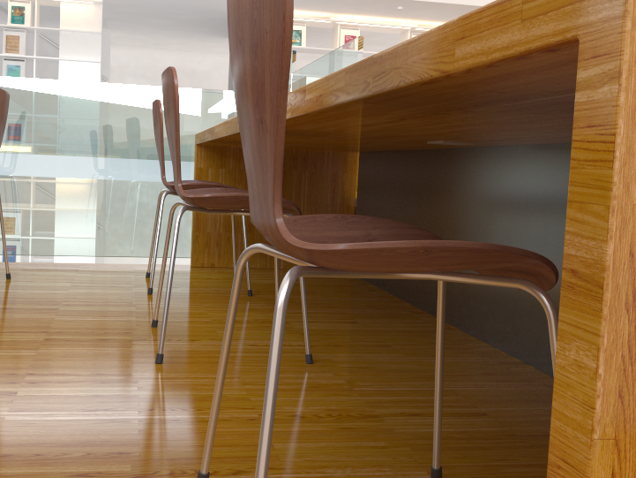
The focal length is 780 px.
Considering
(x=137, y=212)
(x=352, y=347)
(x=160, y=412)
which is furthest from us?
(x=137, y=212)

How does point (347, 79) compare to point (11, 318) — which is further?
point (11, 318)

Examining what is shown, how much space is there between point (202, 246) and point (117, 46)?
9.96m

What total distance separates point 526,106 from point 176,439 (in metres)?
0.78

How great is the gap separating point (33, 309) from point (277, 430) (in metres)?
1.25

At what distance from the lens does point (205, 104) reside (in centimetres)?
355

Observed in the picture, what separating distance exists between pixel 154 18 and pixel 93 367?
9.05 m

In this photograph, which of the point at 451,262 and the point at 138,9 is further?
the point at 138,9

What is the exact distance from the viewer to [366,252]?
2.49 ft

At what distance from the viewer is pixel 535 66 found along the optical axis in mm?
645

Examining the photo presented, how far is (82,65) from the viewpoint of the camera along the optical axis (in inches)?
349

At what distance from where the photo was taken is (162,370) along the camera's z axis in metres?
1.75

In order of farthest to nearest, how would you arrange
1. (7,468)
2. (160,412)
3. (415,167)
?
(415,167), (160,412), (7,468)

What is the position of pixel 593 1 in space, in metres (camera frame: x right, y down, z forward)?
(0.17, -0.15, 0.50)

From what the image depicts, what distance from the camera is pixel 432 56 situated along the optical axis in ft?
2.47

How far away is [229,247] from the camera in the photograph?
11.7 ft

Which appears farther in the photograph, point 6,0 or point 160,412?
point 6,0

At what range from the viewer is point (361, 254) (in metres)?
0.76

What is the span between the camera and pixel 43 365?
5.68ft

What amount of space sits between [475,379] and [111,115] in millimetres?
2216

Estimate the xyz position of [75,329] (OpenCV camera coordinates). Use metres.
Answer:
(-0.67, 0.25, 2.12)

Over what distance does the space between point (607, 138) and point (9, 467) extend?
101cm

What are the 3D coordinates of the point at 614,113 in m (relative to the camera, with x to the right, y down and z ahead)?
(0.17, -0.07, 0.47)
